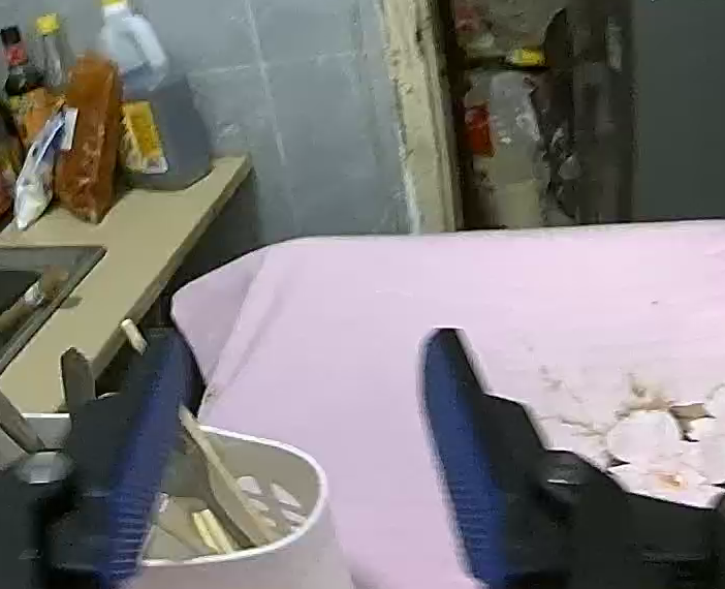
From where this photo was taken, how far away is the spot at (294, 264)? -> 0.520 m
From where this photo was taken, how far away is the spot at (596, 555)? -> 0.071 m
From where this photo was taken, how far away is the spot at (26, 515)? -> 0.070 m
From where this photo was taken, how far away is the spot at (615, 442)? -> 0.374 m
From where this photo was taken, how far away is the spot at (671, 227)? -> 0.505 m
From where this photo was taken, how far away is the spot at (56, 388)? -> 0.480 m
